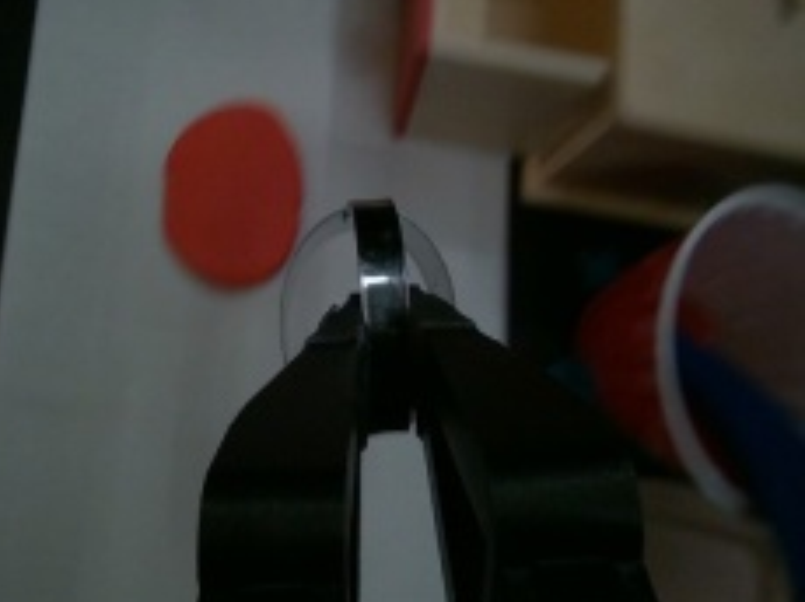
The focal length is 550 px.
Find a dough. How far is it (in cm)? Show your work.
Pixel: (232, 183)
Opposite edges: (167, 190), (300, 200)
Apparent size = √((300 - 167)² + (200 - 190)²) = 133 px
True size ≈ 6.9 cm
Depth = focal length × true size / apparent size = 550 × 6.9 / 133 = 28.5 cm
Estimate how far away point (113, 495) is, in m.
0.265
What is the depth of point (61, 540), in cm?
26.0
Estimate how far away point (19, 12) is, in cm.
29.6
